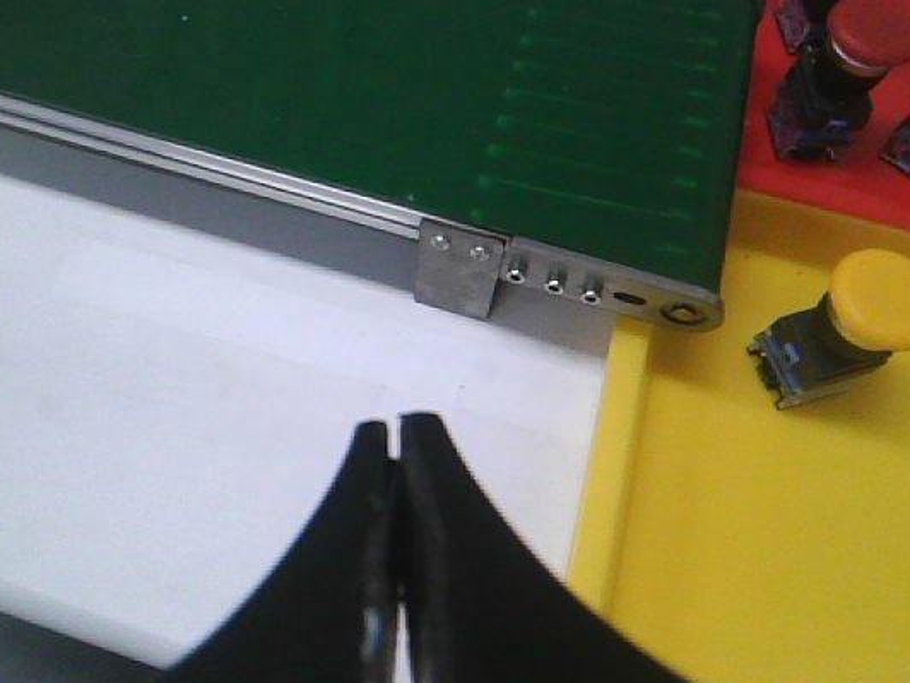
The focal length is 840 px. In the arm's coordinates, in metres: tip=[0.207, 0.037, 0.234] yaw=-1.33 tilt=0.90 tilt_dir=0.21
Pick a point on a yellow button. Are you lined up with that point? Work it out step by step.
Yellow button: at (885, 300)
Where the gripper would land if lowered straight down: (390, 657)
Offset right in the image ~ 0.170 m
Offset up in the image ~ 0.102 m
Image right, in the arm's axes = (cos(yaw), sin(yaw)) = (cos(-1.33), sin(-1.33)) = (0.238, -0.971)
Image up, in the arm's axes = (-sin(yaw), cos(yaw)) = (0.971, 0.238)
Move = offset right * image right + offset up * image up = 0.170 * (0.238, -0.971) + 0.102 * (0.971, 0.238) = (0.140, -0.141) m
New position = tip + move = (0.207, 0.037) + (0.140, -0.141) = (0.347, -0.104) m
Length of the move = sqrt(0.140**2 + (-0.141)**2) = 0.199 m
Lined up (within 0.02 m)? 0.199 >= 0.02, so no
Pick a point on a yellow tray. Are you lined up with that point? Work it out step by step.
Yellow tray: at (760, 543)
Where the gripper would land if lowered straight down: (390, 657)
Offset right in the image ~ 0.142 m
Offset up in the image ~ 0.038 m
Image right, in the arm's axes = (cos(yaw), sin(yaw)) = (cos(-1.33), sin(-1.33)) = (0.238, -0.971)
Image up, in the arm's axes = (-sin(yaw), cos(yaw)) = (0.971, 0.238)
Move = offset right * image right + offset up * image up = 0.142 * (0.238, -0.971) + 0.038 * (0.971, 0.238) = (0.071, -0.129) m
New position = tip + move = (0.207, 0.037) + (0.071, -0.129) = (0.278, -0.092) m
Length of the move = sqrt(0.071**2 + (-0.129)**2) = 0.147 m
Lined up (within 0.02 m)? 0.147 >= 0.02, so no
